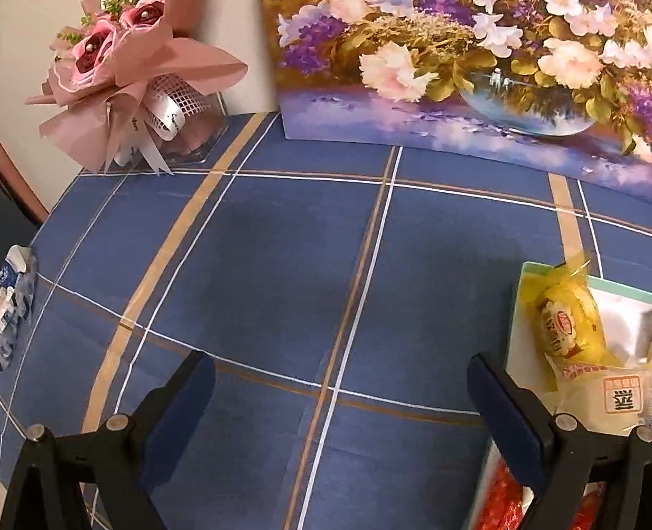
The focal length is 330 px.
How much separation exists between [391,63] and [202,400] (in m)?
0.361

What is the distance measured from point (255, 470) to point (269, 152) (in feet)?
1.229

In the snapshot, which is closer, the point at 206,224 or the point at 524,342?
the point at 524,342

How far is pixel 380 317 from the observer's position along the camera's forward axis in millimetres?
264

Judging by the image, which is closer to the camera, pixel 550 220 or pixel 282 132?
pixel 550 220

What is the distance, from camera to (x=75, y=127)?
0.282 meters

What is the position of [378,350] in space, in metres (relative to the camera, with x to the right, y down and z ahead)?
(0.041, 0.068, 0.249)

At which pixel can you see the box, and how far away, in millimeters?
(518, 326), 226 millimeters

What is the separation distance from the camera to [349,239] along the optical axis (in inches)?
12.38

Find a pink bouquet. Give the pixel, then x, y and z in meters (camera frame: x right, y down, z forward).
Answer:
(129, 61), at (-0.195, -0.199, 0.228)

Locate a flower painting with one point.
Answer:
(489,29)

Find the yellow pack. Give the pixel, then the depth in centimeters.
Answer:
[568,319], 18.3 centimeters

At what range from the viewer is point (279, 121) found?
1.517 feet

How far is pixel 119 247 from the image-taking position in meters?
0.372

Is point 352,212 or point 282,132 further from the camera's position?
point 282,132

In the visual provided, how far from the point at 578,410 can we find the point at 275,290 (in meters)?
0.262

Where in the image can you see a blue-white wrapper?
[5, 298]

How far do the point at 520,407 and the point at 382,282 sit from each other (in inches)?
8.28

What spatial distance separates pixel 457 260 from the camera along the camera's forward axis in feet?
0.920

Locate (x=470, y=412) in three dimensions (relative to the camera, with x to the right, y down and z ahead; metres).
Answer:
(0.107, 0.111, 0.207)

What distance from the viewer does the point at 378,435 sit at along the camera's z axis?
0.212m

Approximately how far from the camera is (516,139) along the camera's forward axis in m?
0.314
